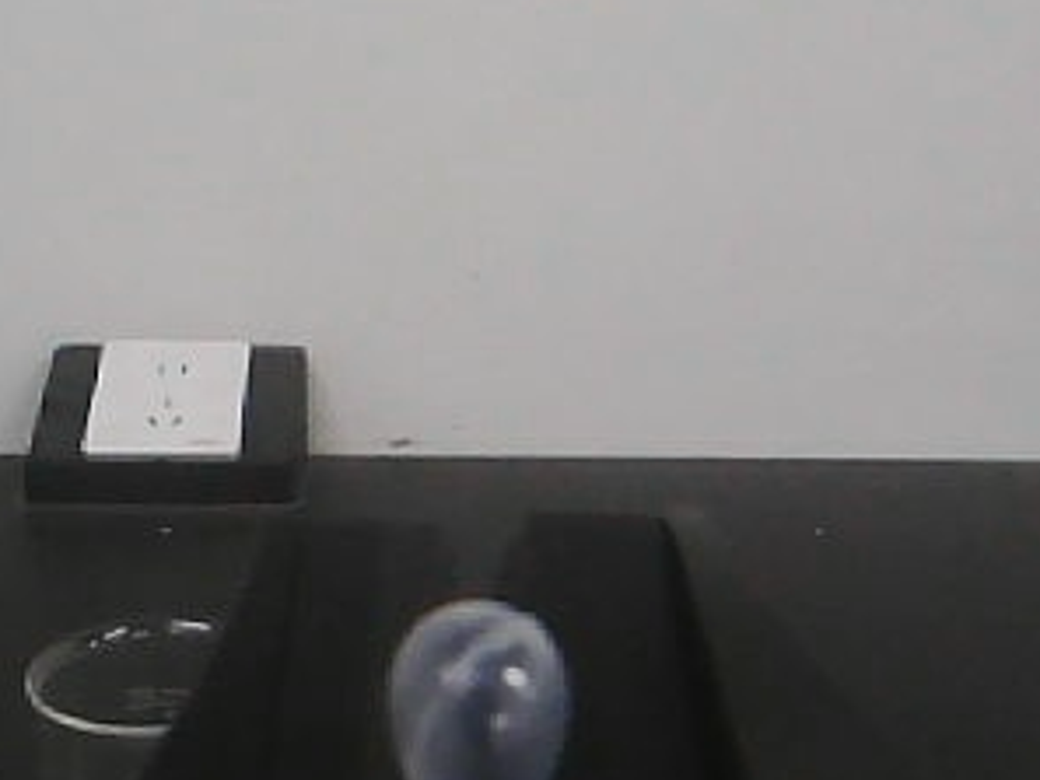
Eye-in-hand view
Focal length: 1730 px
Q1. which way should the white wall socket move sideways to be horizontally centered in the image? one word please.
A1. Right.

Q2. Is the white wall socket too wide for a 2 in grip?
A2. Yep.

